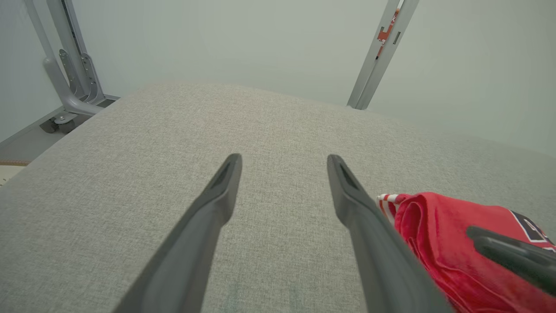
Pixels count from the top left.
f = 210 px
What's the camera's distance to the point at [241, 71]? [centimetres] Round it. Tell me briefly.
The z-distance from the camera to the point at [241, 71] is 73 centimetres.
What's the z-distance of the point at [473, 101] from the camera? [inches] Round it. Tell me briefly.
Looking through the camera, the point at [473, 101] is about 27 inches away.
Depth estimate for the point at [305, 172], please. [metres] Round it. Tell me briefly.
The point at [305, 172] lies at roughly 0.27 metres from the camera.
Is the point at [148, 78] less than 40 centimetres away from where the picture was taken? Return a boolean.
false
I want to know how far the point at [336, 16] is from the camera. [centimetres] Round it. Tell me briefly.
Seen from the camera, the point at [336, 16] lies at a depth of 60 centimetres.
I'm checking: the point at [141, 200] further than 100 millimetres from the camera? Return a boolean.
true
